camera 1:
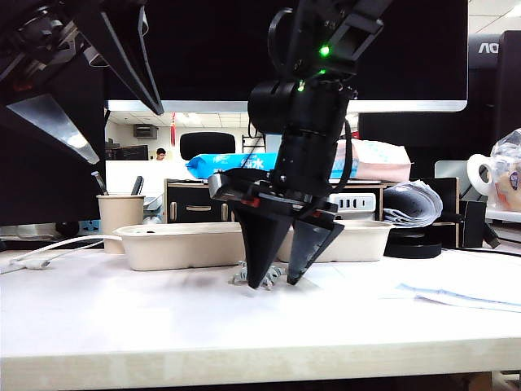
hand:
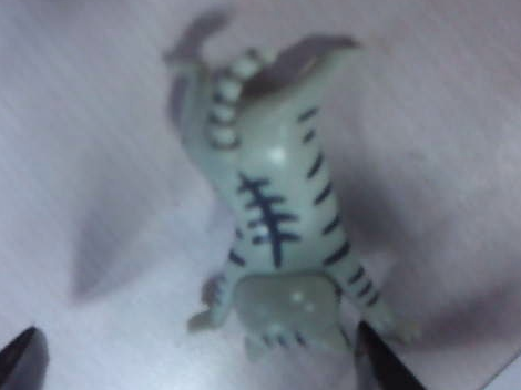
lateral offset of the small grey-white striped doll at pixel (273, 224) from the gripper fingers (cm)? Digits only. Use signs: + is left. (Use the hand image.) -1.3
